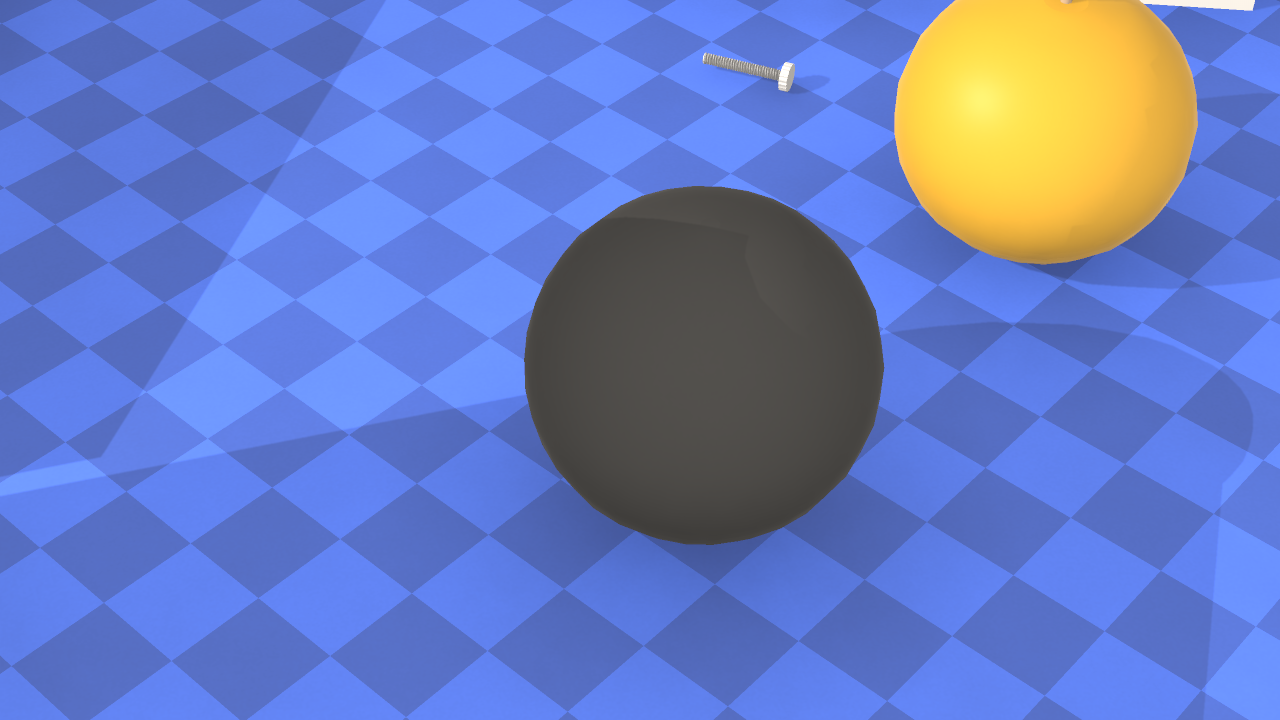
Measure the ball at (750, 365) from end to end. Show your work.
Real size ≈ 6.5 cm
Endpoints: (524, 365), (883, 365)
Size in the image = 883 − 524 = 359 px
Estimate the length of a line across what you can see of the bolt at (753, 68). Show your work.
Real size ≈ 2.5 cm
Endpoints: (703, 56), (793, 78)
Size in the image = √((793 − 703)² + (78 − 56)²) = 93 px
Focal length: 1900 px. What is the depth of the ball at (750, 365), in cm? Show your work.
Depth = focal length × real size / size in the image = 1900 × 6.5 / 359 = 34.4 cm
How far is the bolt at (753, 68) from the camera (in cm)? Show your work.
Depth = focal length × real size / size in the image = 1900 × 2.5 / 93 = 51.1 cm
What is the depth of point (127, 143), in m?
0.46
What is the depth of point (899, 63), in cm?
48.9
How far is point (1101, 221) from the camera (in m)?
0.40
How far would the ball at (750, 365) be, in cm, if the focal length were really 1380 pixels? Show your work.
Depth = focal length × real size / size in the image = 1380 × 6.5 / 359 = 25.0 cm
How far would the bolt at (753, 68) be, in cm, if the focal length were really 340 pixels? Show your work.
Depth = focal length × real size / size in the image = 340 × 2.5 / 93 = 9.1 cm
